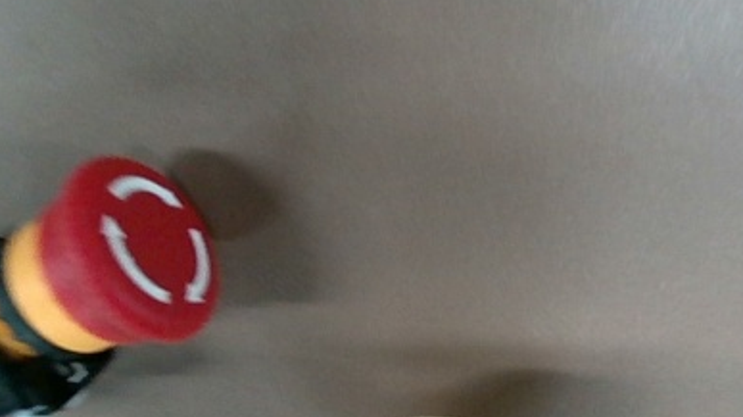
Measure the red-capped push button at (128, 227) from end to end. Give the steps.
Actual span ≈ 3.7 cm
Edges: (128, 160), (128, 343)
Span in pixels = 343 - 160 = 183 px
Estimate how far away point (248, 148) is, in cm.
15.7
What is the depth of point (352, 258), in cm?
16.5
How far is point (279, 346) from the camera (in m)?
0.17
